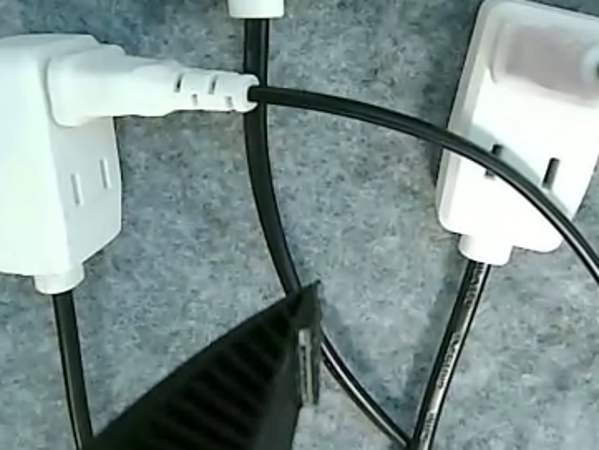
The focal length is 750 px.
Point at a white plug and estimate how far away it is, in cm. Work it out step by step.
Location: (145, 83)
Opposite edges: (47, 89), (236, 73)
Apparent size = √((236 − 47)² + (89 − 73)²) = 190 px
True size ≈ 4.5 cm
Depth = focal length × true size / apparent size = 750 × 4.5 / 190 = 17.8 cm
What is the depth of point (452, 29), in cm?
19.0
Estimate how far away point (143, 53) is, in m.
0.206
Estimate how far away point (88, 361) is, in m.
0.235
